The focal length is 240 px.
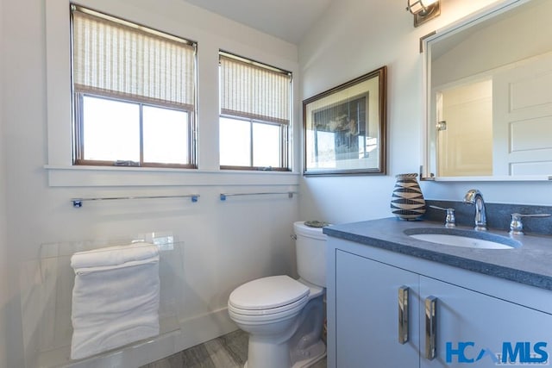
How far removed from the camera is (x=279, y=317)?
1.30 metres

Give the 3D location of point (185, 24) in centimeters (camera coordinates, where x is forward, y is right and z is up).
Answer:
(167, -62, 109)

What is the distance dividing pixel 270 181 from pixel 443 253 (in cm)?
145

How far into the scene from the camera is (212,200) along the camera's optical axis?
1.79 m

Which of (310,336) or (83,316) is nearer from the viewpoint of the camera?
(83,316)

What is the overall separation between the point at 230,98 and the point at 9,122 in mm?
1241

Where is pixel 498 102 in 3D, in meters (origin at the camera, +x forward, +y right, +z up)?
(1.09, 1.00, 0.37)

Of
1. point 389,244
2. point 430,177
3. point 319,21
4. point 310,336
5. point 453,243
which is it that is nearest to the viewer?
point 389,244

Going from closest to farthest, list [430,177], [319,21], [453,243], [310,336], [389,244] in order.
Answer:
1. [389,244]
2. [453,243]
3. [430,177]
4. [310,336]
5. [319,21]

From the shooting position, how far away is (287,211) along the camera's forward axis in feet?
7.10

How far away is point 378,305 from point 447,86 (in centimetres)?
113

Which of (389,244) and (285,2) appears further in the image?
(285,2)

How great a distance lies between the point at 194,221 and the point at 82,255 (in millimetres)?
652

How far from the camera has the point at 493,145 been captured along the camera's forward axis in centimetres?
110

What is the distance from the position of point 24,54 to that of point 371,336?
2.12 m

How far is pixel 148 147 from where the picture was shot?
1.62 metres

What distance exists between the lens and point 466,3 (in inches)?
45.9

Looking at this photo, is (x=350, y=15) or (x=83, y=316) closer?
(x=83, y=316)

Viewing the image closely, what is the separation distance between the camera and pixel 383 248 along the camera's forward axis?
0.93 meters

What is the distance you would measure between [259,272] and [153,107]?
4.79ft

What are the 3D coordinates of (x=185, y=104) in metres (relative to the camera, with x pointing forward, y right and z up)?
(1.72, -0.64, 0.56)

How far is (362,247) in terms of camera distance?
39.7 inches

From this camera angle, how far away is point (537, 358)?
0.60 metres
